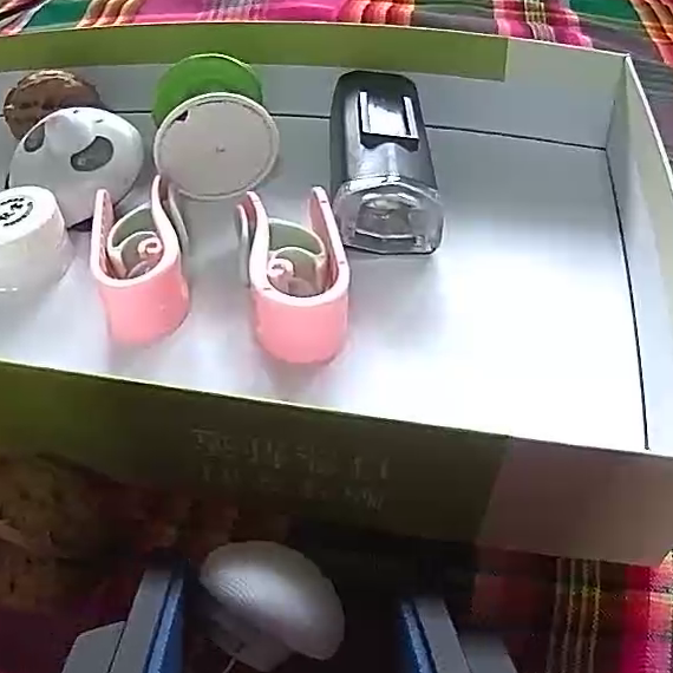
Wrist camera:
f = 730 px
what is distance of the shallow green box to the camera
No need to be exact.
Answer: The camera is separated from the shallow green box by 12 cm.
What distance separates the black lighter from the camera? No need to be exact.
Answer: The depth of the black lighter is 17 cm.
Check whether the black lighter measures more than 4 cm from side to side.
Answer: no
